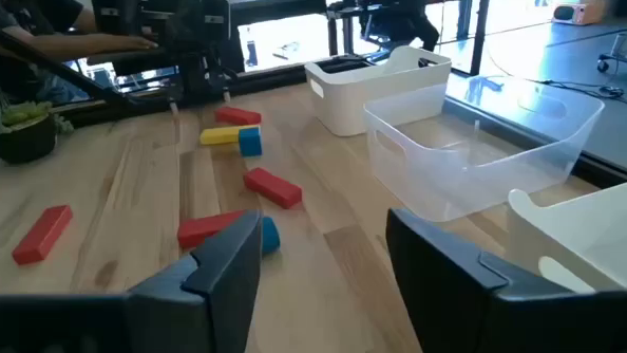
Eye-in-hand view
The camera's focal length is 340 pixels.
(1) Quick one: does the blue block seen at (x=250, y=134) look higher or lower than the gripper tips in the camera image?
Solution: higher
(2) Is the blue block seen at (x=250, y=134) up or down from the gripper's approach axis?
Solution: down
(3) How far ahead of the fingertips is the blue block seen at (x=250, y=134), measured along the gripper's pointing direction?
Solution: 14 inches
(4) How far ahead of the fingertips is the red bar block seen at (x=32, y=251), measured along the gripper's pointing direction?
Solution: 7 inches
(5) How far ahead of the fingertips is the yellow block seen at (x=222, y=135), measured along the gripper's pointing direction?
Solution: 16 inches
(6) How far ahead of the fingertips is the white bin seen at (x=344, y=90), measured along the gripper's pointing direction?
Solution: 14 inches
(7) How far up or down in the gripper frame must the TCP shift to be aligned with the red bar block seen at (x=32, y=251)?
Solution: 5 inches down
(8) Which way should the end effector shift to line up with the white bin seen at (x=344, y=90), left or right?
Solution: right
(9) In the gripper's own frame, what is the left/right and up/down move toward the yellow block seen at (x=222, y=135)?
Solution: 5 inches left, then 3 inches down
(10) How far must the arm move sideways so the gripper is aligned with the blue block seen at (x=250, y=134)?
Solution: 3 inches left
